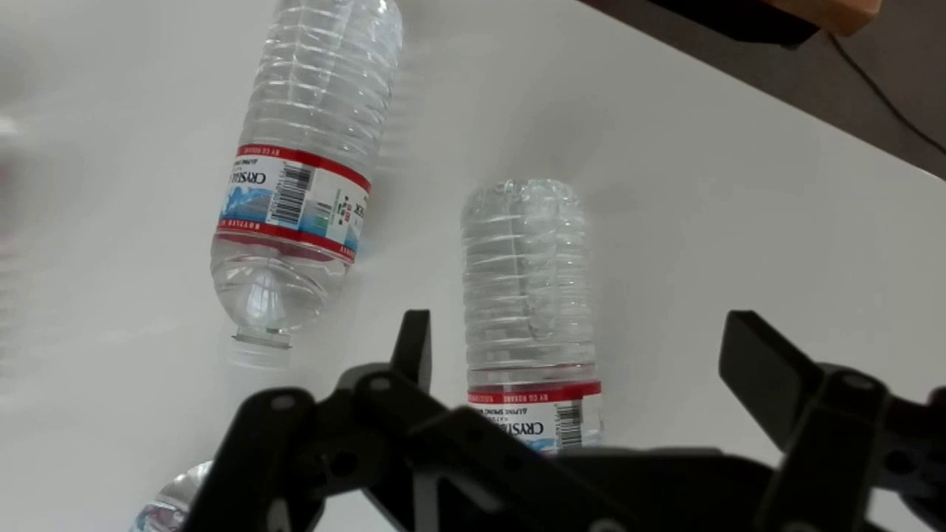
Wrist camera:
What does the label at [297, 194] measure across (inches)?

1.6 inches

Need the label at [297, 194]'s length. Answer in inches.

2.4 inches

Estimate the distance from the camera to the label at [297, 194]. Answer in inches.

9.6 inches

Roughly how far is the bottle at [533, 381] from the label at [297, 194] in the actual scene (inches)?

5.3 inches

